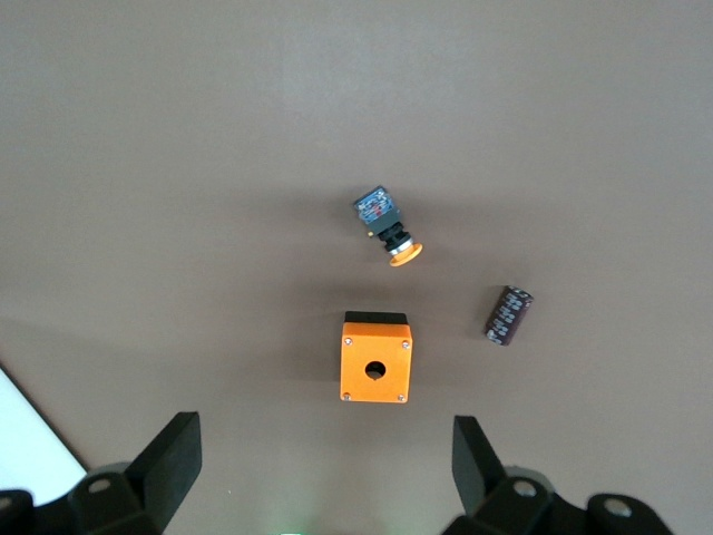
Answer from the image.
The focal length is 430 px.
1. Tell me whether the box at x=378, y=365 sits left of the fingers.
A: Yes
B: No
B: No
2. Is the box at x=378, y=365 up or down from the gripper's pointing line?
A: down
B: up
A: down
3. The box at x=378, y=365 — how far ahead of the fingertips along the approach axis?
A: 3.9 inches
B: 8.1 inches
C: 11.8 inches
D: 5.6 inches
C: 11.8 inches
